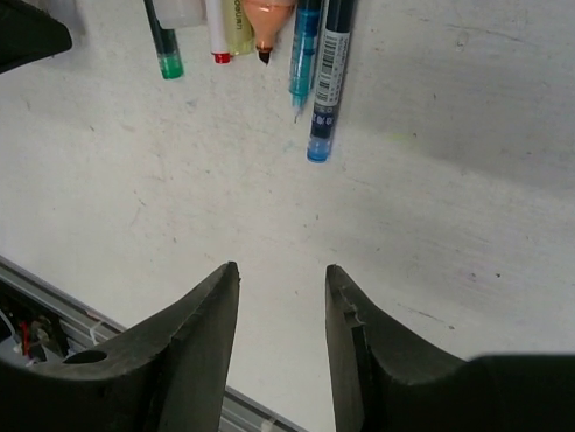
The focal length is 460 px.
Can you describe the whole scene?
A worn, whitish table surface fills most of the view, with a row of pens and markers in colours such as green, red, orange and blue along the top. Two dark gripper fingers reach in from the bottom, and another dark object pokes in at the upper left. Beyond the table's edge at the lower left, there is a dark area with some cluttered items.
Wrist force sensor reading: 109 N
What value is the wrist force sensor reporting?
The wrist force sensor reads 109 N.
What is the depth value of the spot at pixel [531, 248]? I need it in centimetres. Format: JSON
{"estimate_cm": 18.0}
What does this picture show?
It shows a black two-fingered gripper over a pale tabletop with several pens and markers near the top.
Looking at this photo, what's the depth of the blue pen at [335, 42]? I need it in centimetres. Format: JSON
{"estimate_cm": 17.7}
